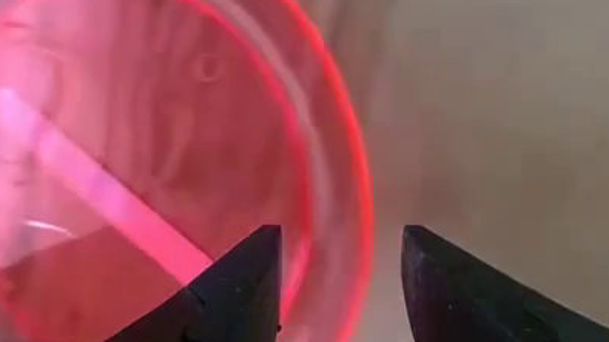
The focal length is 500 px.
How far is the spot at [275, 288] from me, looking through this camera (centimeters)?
9.3 centimeters
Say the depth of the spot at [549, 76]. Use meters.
0.117 meters
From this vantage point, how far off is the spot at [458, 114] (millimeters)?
123 millimeters
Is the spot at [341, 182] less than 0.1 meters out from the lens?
no
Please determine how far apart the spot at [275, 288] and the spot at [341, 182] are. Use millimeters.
47 millimeters
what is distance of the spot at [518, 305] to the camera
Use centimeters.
6.9 centimeters
